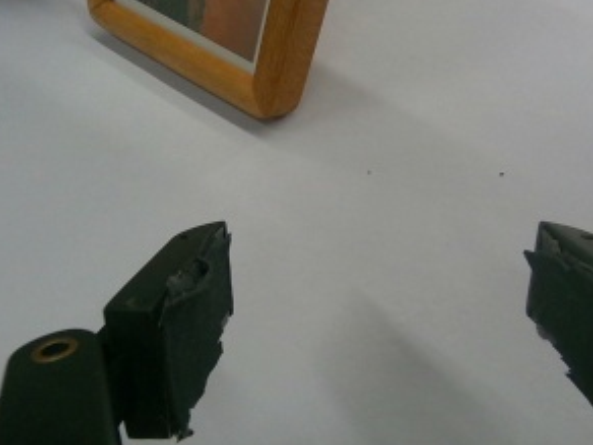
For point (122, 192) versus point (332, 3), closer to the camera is point (122, 192).
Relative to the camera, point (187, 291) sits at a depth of 0.077 m.
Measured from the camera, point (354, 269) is 0.153 m away.
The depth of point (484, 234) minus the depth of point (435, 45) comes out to -0.068 m.
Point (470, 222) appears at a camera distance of 0.163 m.
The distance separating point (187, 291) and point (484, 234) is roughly 0.121 m.
